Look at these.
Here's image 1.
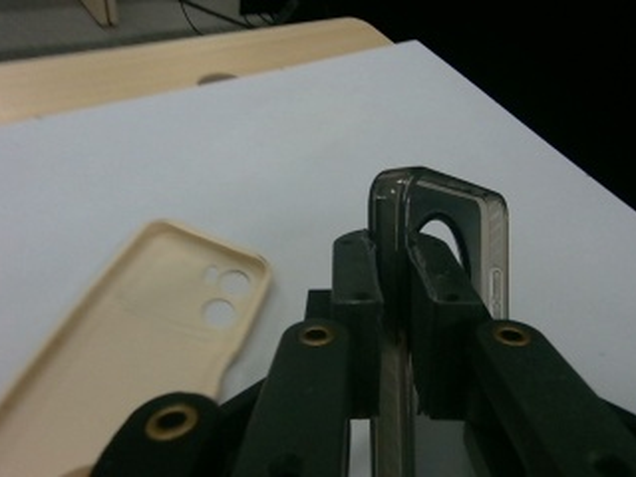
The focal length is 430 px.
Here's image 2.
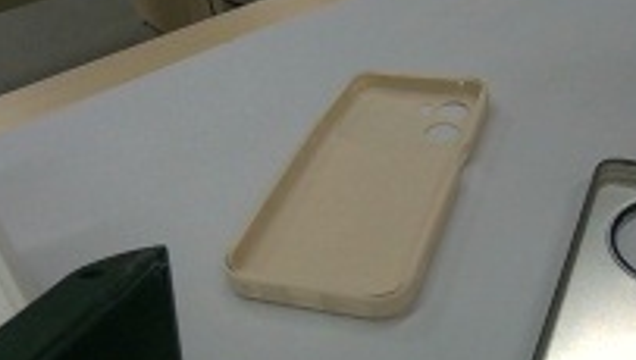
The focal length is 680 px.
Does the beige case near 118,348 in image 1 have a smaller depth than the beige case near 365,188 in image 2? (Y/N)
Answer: Y.
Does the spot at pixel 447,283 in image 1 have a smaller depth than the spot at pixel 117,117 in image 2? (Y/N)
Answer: Y.
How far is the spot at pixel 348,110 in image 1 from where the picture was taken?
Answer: Roughly 0.388 metres.
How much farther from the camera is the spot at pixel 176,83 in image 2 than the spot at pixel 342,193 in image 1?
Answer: 0.121 metres.
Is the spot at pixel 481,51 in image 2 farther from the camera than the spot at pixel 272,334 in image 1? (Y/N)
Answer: Y.
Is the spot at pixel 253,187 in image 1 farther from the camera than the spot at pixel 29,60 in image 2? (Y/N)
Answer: N.
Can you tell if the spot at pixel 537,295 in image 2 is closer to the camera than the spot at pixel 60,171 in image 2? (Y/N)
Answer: Y.
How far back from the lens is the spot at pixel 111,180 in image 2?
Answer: Roughly 0.367 metres.
